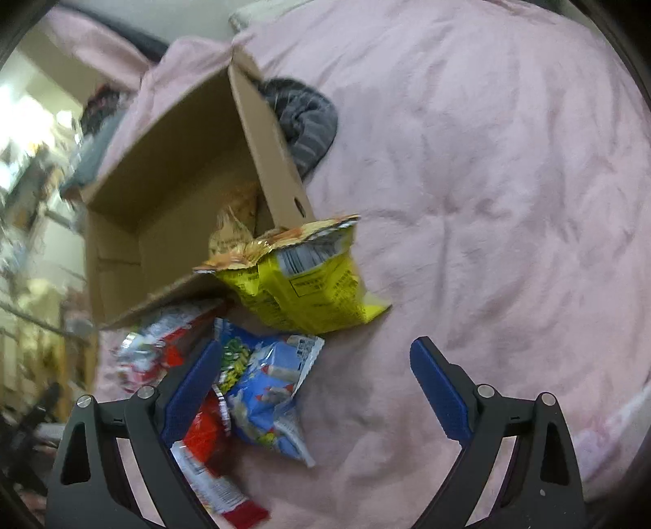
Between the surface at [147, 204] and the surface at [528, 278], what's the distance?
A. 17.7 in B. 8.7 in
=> A. 17.7 in
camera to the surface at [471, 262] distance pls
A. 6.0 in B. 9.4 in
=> A. 6.0 in
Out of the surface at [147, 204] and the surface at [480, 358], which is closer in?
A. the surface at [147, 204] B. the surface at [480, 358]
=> B. the surface at [480, 358]
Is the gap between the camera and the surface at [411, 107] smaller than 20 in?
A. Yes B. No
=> A. Yes
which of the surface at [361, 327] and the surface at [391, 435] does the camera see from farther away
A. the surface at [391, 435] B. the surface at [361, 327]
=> B. the surface at [361, 327]
